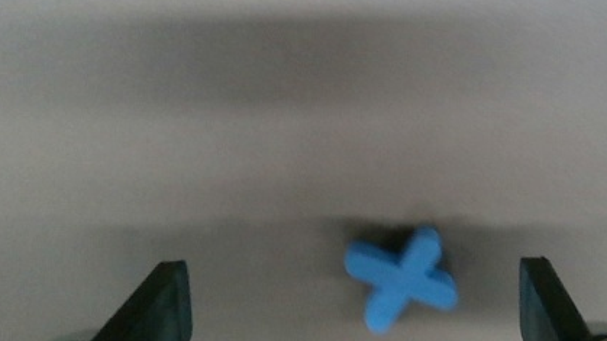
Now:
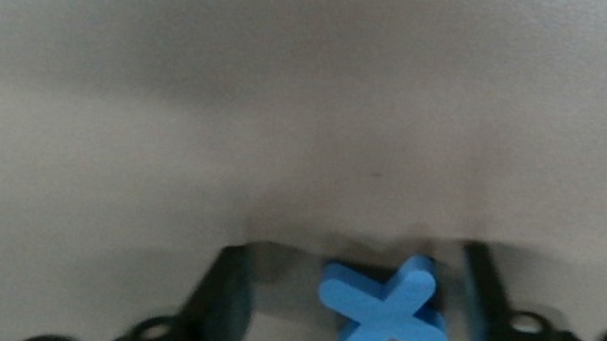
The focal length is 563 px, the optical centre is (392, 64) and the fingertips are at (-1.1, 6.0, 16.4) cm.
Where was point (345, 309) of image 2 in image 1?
[366, 277]
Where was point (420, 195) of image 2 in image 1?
[418, 175]
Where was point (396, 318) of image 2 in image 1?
[410, 281]
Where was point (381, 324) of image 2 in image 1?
[399, 287]
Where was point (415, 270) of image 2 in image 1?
[422, 239]
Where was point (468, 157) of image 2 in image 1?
[454, 141]
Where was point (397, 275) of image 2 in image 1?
[407, 244]
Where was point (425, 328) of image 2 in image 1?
[436, 286]
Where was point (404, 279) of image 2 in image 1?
[414, 247]
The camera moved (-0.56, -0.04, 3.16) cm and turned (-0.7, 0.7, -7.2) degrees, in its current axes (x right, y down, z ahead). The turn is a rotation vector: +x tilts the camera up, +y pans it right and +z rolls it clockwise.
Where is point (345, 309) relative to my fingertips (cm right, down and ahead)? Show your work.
Same point in image 1: (366, 277)
Lens distortion: small
With the camera's turn undone = (366, 277) rotated by (0.7, -0.7, 7.2) degrees = (333, 264)
Parallax in y = 264 − 309 = -45 px
Pixels from centre = 264 − 64 = 200 px
Depth = (focal length × move down − pixels from centre × move ahead) ÷ parallax = (563 × (-0.04) − 200 × 3.16) ÷ (-45) = (-22.52 − 632) ÷ (-45) = -654.52 ÷ (-45) = 14.5 cm
Right of the camera = (x − centre x) × depth ÷ focal length = (345 − 392) × 14.5 ÷ 563 = -1.2 cm
Down from the camera = (y − centre y) × depth ÷ focal length = (309 − 64) × 14.5 ÷ 563 = 6.3 cm
From the fingertips = (right, down, depth) − fingertips = (-1.2, 6.3, 14.5) − (-1.1, 6.0, 16.4) = (-0.1, 0.3, -1.9) cm
Would closing now pinch that exact spot? yes
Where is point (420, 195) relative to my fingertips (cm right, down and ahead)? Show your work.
Same point in image 1: (418, 175)
Lens distortion: small
With the camera's turn undone = (418, 175) rotated by (0.7, -0.7, 7.2) degrees = (397, 170)
Parallax in y = 170 − 195 = -25 px
Pixels from centre = 170 − 64 = 106 px
Depth = (focal length × move down − pixels from centre × move ahead) ÷ parallax = (563 × (-0.04) − 106 × 3.16) ÷ (-25) = (-22.52 − 334.96) ÷ (-25) = -357.48 ÷ (-25) = 14.3 cm
Right of the camera = (x − centre x) × depth ÷ focal length = (420 − 392) × 14.3 ÷ 563 = 0.7 cm
Down from the camera = (y − centre y) × depth ÷ focal length = (195 − 64) × 14.3 ÷ 563 = 3.3 cm
From the fingertips = (right, down, depth) − fingertips = (0.7, 3.3, 14.3) − (-1.1, 6.0, 16.4) = (1.8, -2.7, -2.1) cm
Would closing now pinch that exact spot? no
